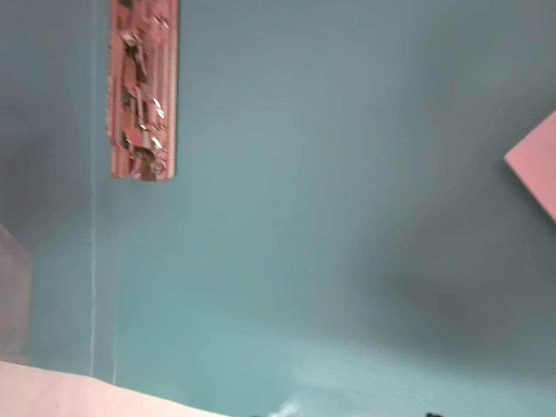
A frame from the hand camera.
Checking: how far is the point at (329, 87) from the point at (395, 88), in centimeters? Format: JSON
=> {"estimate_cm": 2.9}
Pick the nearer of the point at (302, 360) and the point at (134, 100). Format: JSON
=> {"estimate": "point at (302, 360)"}
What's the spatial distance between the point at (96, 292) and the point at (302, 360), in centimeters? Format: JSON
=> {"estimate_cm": 12.4}
